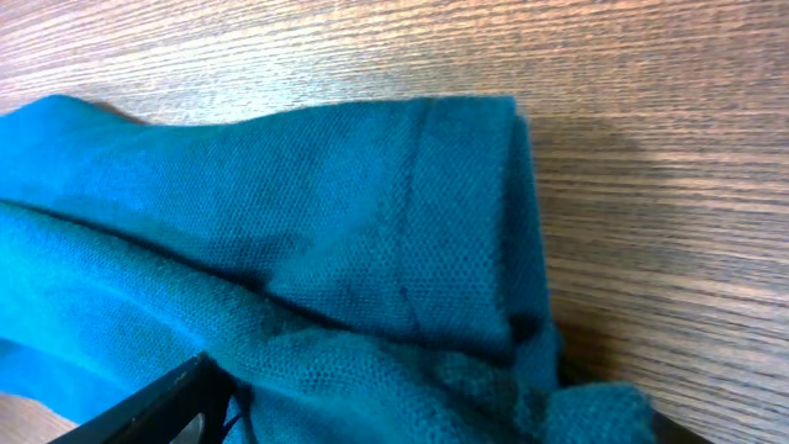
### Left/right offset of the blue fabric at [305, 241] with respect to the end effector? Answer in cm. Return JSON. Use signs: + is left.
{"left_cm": 1.9}

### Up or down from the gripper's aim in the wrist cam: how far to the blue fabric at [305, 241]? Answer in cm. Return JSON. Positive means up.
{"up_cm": 3.0}

